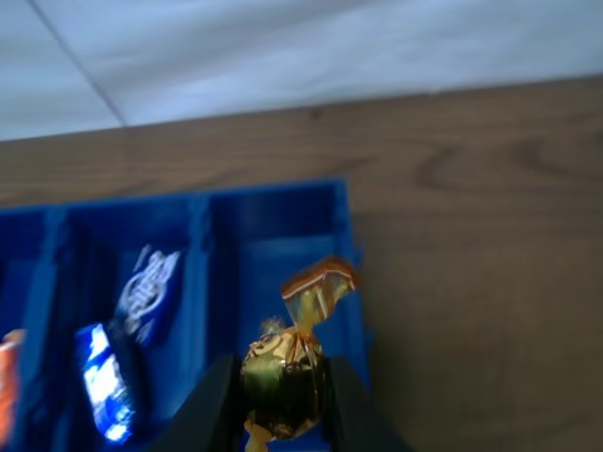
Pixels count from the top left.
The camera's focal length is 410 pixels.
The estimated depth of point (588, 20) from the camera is 0.326 m.
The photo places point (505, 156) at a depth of 0.370 m.
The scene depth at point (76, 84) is 0.341 m.
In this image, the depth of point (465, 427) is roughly 0.282 m.
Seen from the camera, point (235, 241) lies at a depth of 0.329 m.
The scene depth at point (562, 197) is 0.350 m.
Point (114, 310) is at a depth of 0.326 m.
